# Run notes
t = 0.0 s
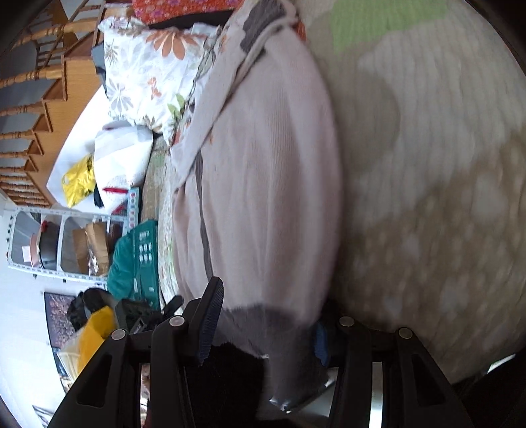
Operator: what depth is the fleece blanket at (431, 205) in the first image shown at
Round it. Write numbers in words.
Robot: Six centimetres
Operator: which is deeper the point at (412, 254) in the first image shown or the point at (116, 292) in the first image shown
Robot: The point at (116, 292) in the first image shown
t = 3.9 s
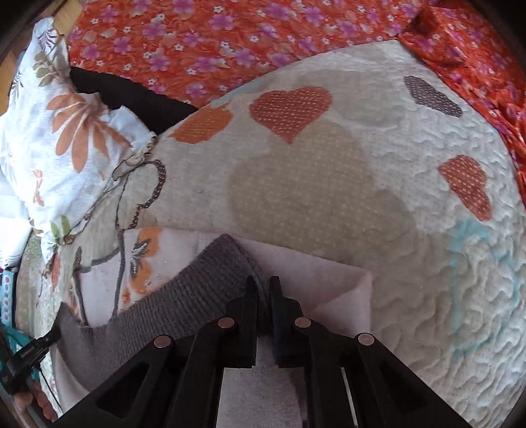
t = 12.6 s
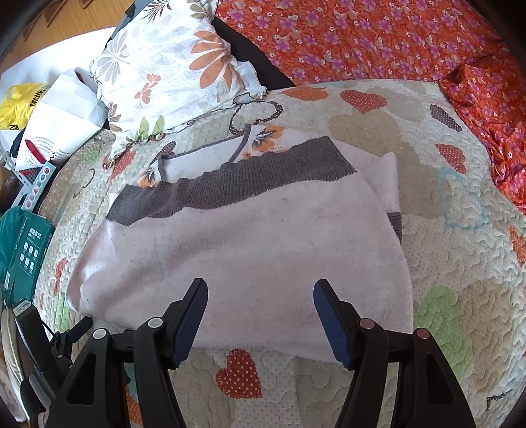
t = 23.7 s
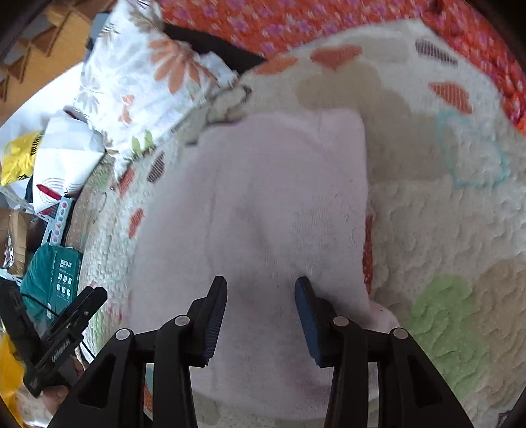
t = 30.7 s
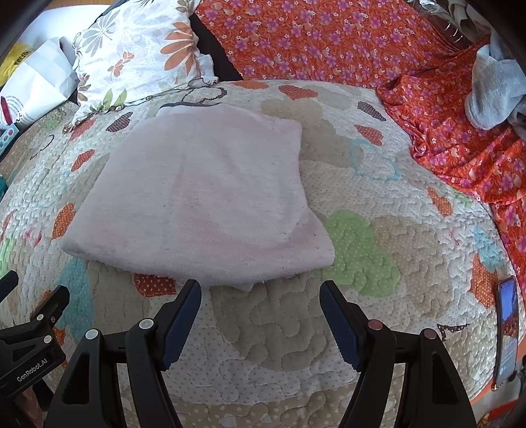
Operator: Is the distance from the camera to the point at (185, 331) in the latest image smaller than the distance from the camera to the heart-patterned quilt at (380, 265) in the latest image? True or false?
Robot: True
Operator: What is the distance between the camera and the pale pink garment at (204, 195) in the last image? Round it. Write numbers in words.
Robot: Sixteen centimetres
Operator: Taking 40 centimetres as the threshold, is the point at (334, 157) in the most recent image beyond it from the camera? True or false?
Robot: False
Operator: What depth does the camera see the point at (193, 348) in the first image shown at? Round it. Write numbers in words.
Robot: Six centimetres
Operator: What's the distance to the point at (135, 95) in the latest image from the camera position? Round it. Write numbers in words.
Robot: Thirty-eight centimetres
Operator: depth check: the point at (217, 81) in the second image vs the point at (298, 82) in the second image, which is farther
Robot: The point at (217, 81) in the second image
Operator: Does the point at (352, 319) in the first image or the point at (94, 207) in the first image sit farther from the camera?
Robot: The point at (94, 207) in the first image
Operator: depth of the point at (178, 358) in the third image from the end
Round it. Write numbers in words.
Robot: Six centimetres
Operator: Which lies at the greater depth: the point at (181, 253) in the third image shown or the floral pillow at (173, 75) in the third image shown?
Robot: The floral pillow at (173, 75) in the third image shown
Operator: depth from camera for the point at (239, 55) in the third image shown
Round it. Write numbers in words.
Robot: Thirty-seven centimetres
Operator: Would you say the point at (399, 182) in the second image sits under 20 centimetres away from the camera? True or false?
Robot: True
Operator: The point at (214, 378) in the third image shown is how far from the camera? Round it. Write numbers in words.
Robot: Thirteen centimetres
